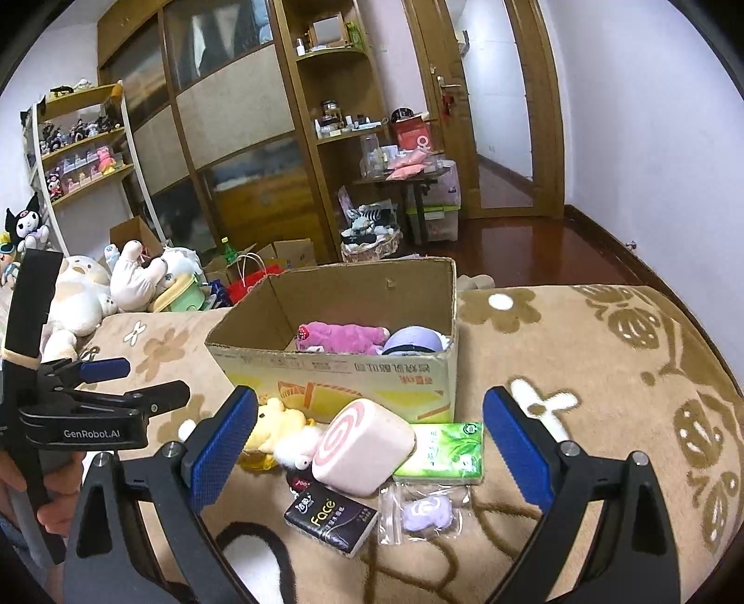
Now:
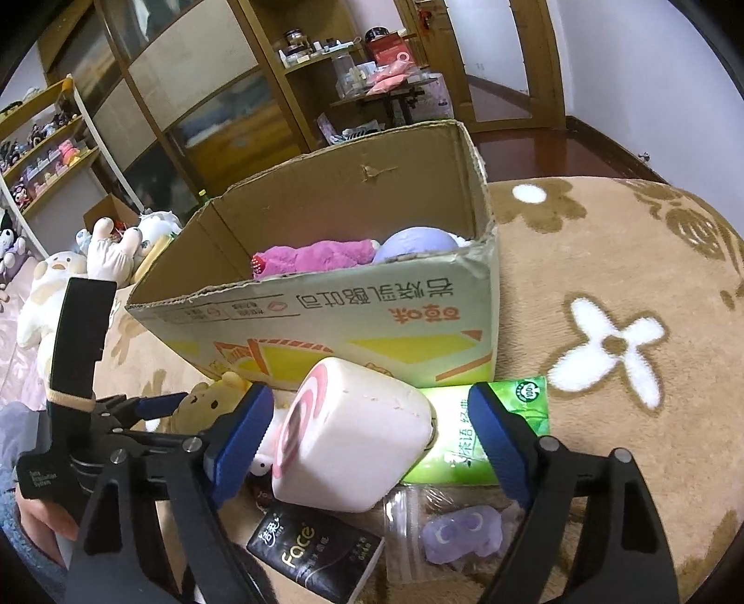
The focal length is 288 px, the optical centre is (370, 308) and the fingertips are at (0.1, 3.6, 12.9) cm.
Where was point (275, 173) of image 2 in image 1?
[324, 270]
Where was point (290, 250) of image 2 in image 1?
[326, 326]
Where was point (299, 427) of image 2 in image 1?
[340, 437]
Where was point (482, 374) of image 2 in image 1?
[445, 417]
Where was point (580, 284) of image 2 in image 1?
[522, 369]
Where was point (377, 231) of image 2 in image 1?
[387, 321]
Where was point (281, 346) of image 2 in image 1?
[329, 389]
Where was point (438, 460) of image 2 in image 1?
[415, 463]
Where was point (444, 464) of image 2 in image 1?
[418, 465]
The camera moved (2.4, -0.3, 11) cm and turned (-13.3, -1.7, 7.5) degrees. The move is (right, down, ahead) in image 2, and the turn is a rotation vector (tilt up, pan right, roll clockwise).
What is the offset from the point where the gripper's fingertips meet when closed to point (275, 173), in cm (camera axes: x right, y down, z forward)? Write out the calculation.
Same point in image 1: (324, 270)
Lens distortion: too large to triangulate
Depth ≈ 21.2 cm
Right of the camera ≈ -7.9 cm
Down from the camera ≈ -11.3 cm
From the fingertips = (right, down, depth) - fingertips = (-7.9, -11.3, 21.2) - (0.1, 3.6, 12.9) = (-8.0, -14.9, 8.3) cm
If I closed now, would that point be between the fingertips? no
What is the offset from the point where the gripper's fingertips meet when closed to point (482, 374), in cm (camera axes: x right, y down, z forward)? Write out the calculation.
Same point in image 1: (445, 417)
Lens distortion: too large to triangulate
Depth ≈ 13.2 cm
Right of the camera ≈ 5.5 cm
Down from the camera ≈ 3.3 cm
From the fingertips = (right, down, depth) - fingertips = (5.5, 3.3, 13.2) - (0.1, 3.6, 12.9) = (5.4, -0.3, 0.3) cm
If I closed now, would that point be between the fingertips? no
